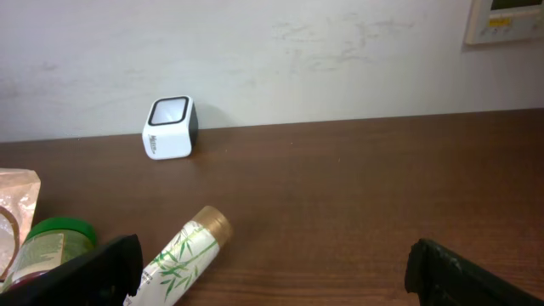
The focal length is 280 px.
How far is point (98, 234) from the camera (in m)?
0.37
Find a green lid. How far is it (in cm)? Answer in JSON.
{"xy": [53, 223], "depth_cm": 29.3}
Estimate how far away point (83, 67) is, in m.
0.61
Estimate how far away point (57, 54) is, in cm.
59.7
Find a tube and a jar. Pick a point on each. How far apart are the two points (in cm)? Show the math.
Tube: pixel (180, 263), depth: about 26.7 cm
Jar: pixel (61, 238), depth: about 27.6 cm
Offset across the image: about 12.5 cm
Depth offset = 27.6 - 26.7 = 0.9 cm
Total distance = sqrt(offset across the image^2 + depth offset^2) = sqrt(12.5^2 + 0.9^2) = 12.5 cm
